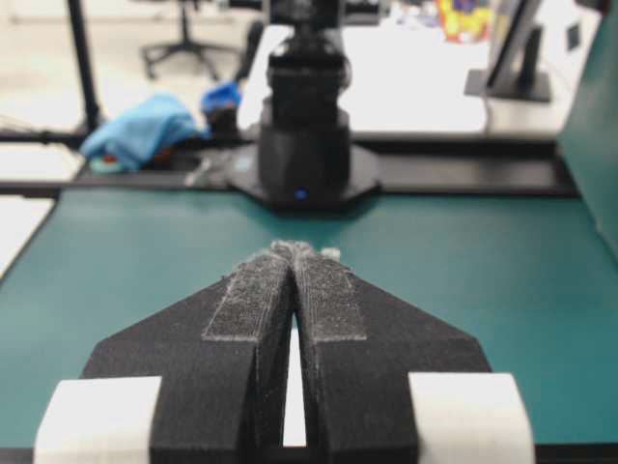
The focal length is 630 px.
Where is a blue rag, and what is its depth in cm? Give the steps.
Pixel: (149, 128)
Edges: (91, 160), (188, 111)
Size in the image = √((188 − 91)² + (160 − 111)²) = 109 px
Actual size ≈ 14.9 cm
Distance = focal length × actual size ÷ size in the image = 630 × 14.9 ÷ 109 = 86.1 cm
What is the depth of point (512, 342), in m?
0.58
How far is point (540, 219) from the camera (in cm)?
78.4
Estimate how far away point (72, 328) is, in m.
0.57
